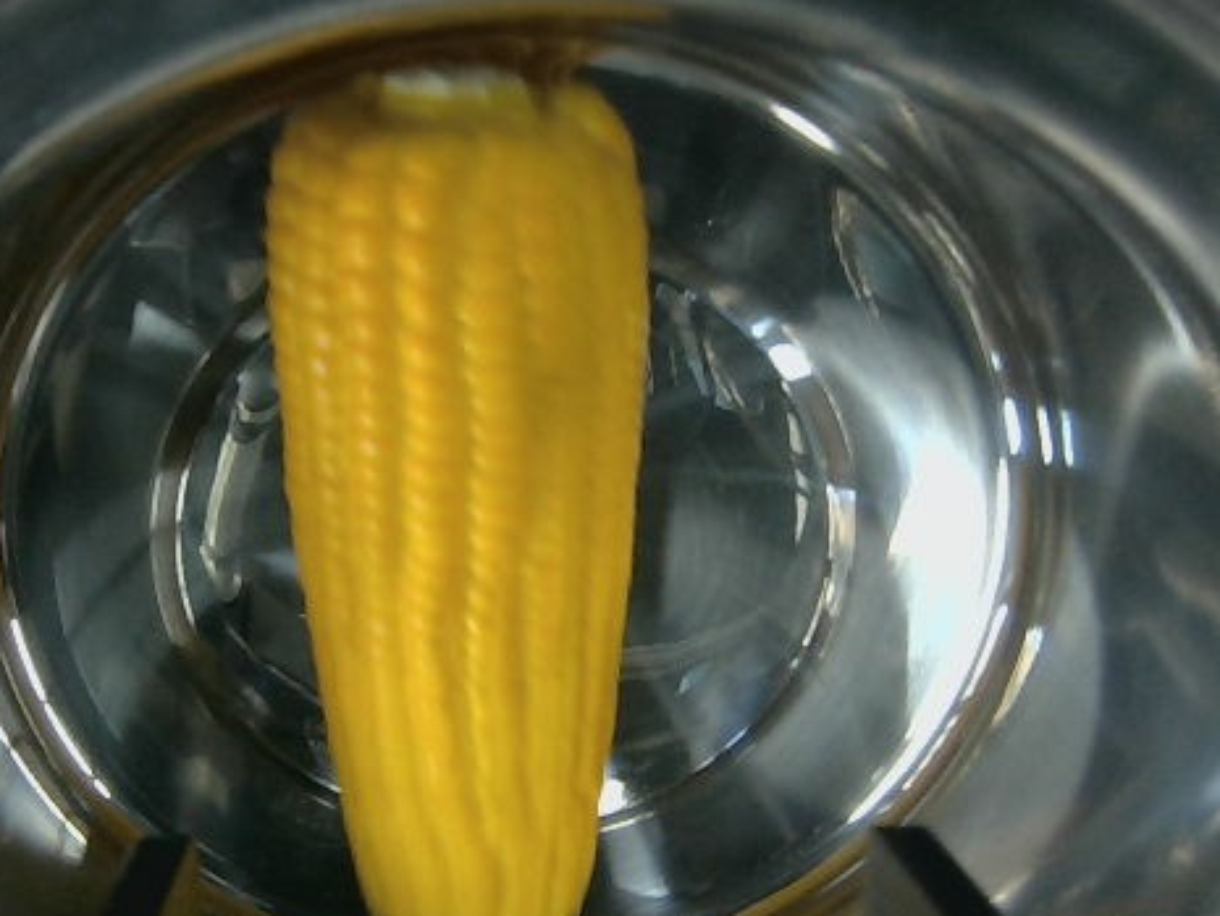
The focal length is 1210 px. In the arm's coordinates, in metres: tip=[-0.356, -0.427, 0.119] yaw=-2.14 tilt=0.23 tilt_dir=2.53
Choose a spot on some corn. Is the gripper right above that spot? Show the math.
Corn: pixel (455, 227)
Spot straight below the gripper: (515, 788)
Offset right in the picture: about -0.008 m
Offset up in the picture: about 0.081 m
Picture right, in the arm's axes = (cos(yaw), sin(yaw)) = (cos(-2.14), sin(-2.14)) = (-0.539, -0.842)
Picture up, in the arm's axes = (-sin(yaw), cos(yaw)) = (0.842, -0.539)
Move = offset right * picture right + offset up * picture up = -0.008 * (-0.539, -0.842) + 0.081 * (0.842, -0.539) = (0.073, -0.037) m
Goal = tip + move = (-0.356, -0.427) + (0.073, -0.037) = (-0.283, -0.464) m
Distance to move = sqrt(0.073^2 + (-0.037)^2) = 0.082 m
Lined up (within 0.02 m)? 0.082 >= 0.02, so no
